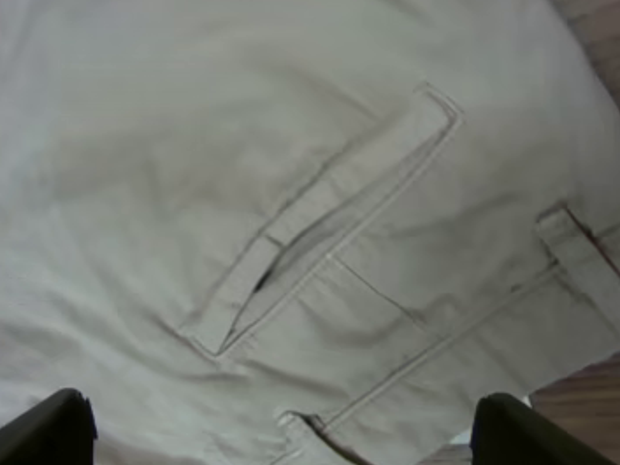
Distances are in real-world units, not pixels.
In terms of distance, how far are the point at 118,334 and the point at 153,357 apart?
2.3 centimetres

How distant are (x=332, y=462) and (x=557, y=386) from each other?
101 millimetres

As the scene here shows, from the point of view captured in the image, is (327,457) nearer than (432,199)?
No

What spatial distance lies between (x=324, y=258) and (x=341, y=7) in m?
0.10

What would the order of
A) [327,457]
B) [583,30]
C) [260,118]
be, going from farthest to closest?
[327,457], [260,118], [583,30]

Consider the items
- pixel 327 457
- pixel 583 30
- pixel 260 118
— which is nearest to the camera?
pixel 583 30

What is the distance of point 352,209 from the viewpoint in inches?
9.03

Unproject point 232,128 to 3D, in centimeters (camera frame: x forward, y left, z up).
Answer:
(24.1, 3.3, 4.4)

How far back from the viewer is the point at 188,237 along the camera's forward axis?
10.14 inches

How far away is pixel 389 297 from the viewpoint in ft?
0.77

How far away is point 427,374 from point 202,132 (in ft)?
0.46

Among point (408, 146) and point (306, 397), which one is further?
point (306, 397)

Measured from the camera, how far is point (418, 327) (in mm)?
233

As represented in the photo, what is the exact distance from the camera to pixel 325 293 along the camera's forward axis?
0.24m

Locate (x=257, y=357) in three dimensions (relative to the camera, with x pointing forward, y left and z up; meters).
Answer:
(0.252, 0.023, -0.055)

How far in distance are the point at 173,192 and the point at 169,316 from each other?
5.9 cm

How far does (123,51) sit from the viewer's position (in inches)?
9.79

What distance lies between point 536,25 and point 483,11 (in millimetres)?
19

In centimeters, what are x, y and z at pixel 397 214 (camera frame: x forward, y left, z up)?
(22.4, -3.4, 0.7)

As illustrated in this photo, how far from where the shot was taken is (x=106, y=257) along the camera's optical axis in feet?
0.90

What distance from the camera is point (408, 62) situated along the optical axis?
0.21 m

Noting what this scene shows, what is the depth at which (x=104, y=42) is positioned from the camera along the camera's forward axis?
25.0cm

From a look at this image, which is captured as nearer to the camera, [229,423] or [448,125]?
[448,125]
